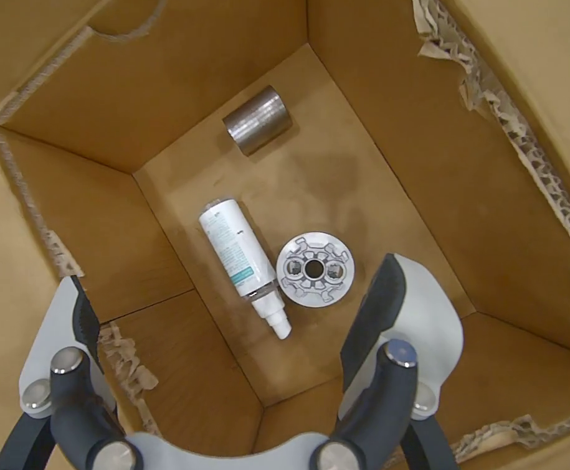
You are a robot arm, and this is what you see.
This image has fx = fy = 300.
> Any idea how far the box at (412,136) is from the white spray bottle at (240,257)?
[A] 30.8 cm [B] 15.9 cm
[B] 15.9 cm
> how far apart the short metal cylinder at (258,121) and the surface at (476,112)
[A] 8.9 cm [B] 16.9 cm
[B] 16.9 cm
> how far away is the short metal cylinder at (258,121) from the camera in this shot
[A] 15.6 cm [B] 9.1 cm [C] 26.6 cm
[C] 26.6 cm
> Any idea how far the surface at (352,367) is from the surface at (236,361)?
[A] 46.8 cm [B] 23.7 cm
[B] 23.7 cm
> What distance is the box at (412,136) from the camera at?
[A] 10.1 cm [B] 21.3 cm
[B] 21.3 cm
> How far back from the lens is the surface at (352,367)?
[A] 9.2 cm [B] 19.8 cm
[A] 9.2 cm
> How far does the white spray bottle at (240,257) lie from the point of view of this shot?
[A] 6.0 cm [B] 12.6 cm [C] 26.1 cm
[C] 26.1 cm
